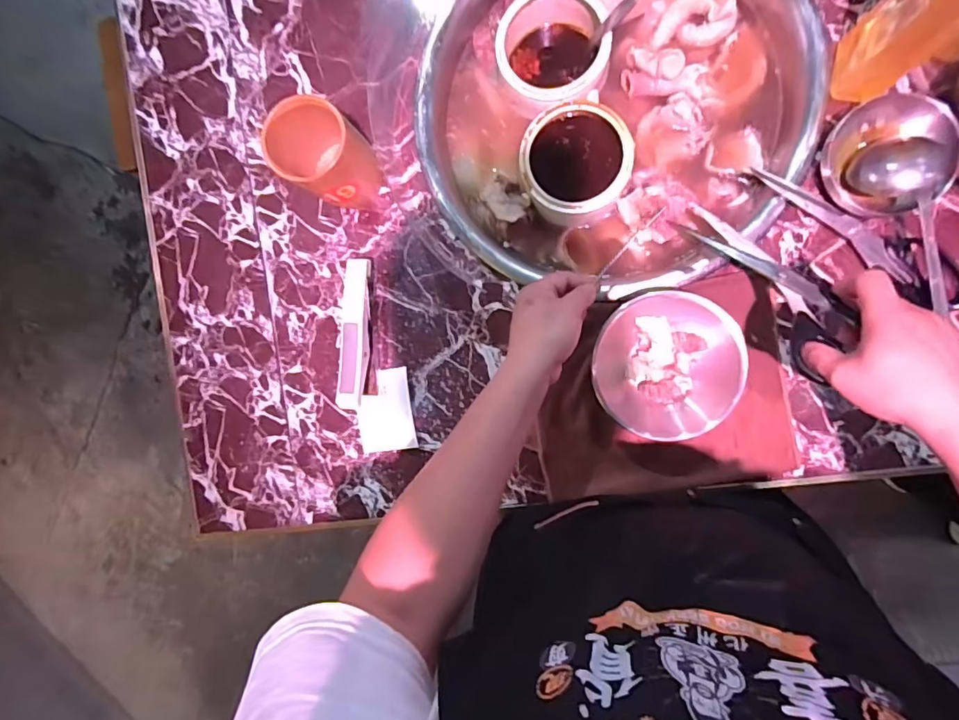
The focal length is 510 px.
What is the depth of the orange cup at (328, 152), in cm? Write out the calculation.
Opposite edges: (263, 122), (382, 181)
Real span: about 14.6 cm
Span in the image = sqrt((382 - 263)^2 + (181 - 122)^2) = 133 px
Depth = focal length * real span / span in the image = 510 * 14.6 / 133 = 56.0 cm
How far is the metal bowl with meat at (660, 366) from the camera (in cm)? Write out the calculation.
Opposite edges: (591, 365), (748, 365)
Real span: about 17.0 cm
Span in the image = 748 - 591 = 157 px
Depth = focal length * real span / span in the image = 510 * 17.0 / 157 = 55.2 cm
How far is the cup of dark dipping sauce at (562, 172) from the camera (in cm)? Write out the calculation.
Opposite edges: (576, 102), (576, 226)
Real span: about 14.4 cm
Span in the image = 226 - 102 = 124 px
Depth = focal length * real span / span in the image = 510 * 14.4 / 124 = 59.2 cm
